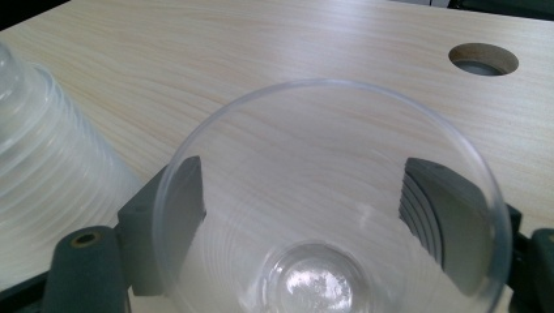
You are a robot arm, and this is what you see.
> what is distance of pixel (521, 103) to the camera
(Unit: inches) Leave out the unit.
7.7
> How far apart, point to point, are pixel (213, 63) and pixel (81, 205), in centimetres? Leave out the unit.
19.7
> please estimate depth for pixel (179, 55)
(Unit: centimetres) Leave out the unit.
28.9
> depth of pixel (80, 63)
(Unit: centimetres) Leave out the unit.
30.2
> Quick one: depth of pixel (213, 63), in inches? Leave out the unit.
10.7
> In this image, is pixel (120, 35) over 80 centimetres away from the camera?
No.
